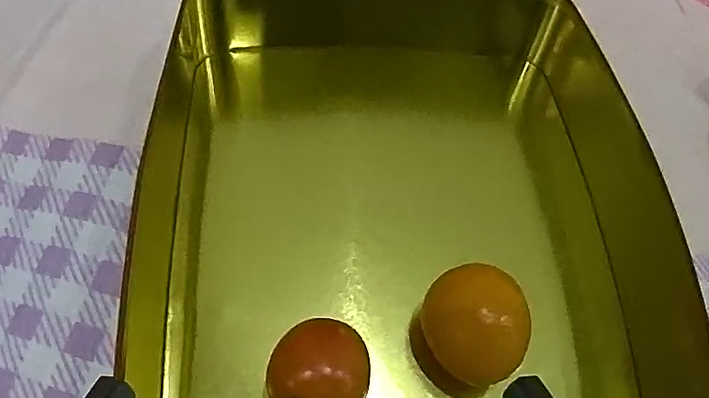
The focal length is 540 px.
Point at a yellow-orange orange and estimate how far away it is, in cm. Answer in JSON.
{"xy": [476, 322], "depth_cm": 15.7}
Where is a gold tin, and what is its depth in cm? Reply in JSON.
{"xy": [663, 205], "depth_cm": 16.0}
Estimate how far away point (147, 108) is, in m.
0.232
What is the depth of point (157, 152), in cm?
16.8
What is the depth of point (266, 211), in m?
0.207
